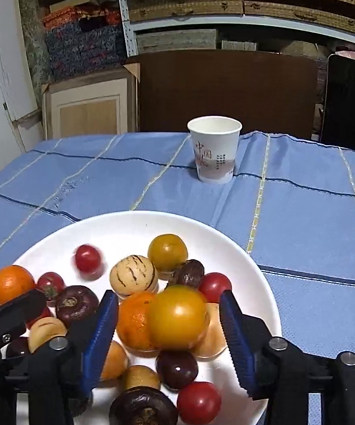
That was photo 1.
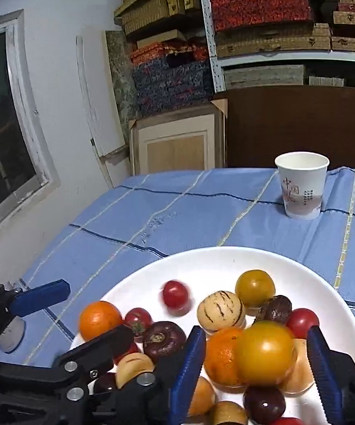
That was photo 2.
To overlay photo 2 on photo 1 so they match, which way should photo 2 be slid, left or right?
left
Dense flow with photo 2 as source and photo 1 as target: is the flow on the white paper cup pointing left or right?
left
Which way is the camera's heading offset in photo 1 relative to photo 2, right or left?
right
